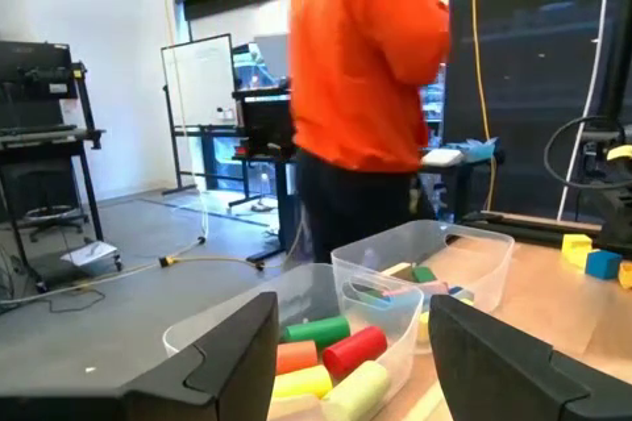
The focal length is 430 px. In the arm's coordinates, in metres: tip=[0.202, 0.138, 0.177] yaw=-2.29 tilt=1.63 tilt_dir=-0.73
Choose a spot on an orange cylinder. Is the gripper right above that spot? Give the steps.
Orange cylinder: at (296, 354)
Where the gripper would land: below the picture
Offset right in the picture ≈ -0.026 m
Offset up in the picture ≈ 0.235 m
Picture right, in the arm's axes = (cos(yaw), sin(yaw)) = (cos(-2.29), sin(-2.29)) = (-0.659, -0.752)
Picture up, in the arm's axes = (-sin(yaw), cos(yaw)) = (0.752, -0.659)
Move = offset right × picture right + offset up × picture up = -0.026 × (-0.659, -0.752) + 0.235 × (0.752, -0.659) = (0.194, -0.135) m
Goal = tip + move = (0.202, 0.138) + (0.194, -0.135) = (0.396, 0.003) m
Distance to move = √(0.194² + (-0.135)²) = 0.236 m
Lined up (within 0.02 m)? 0.236 ≥ 0.02, so no
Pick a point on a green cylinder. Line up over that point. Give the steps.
Green cylinder: at (325, 330)
Where the gripper would land: below the picture
Offset right in the picture ≈ 0.002 m
Offset up in the picture ≈ 0.270 m
Picture right, in the arm's axes = (cos(yaw), sin(yaw)) = (cos(-2.29), sin(-2.29)) = (-0.659, -0.752)
Picture up, in the arm's axes = (-sin(yaw), cos(yaw)) = (0.752, -0.659)
Move = offset right × picture right + offset up × picture up = 0.002 × (-0.659, -0.752) + 0.270 × (0.752, -0.659) = (0.202, -0.179) m
Goal = tip + move = (0.202, 0.138) + (0.202, -0.179) = (0.404, -0.041) m
Distance to move = √(0.202² + (-0.179)²) = 0.270 m
Already lined up (within 0.02 m)? 0.270 ≥ 0.02, so no
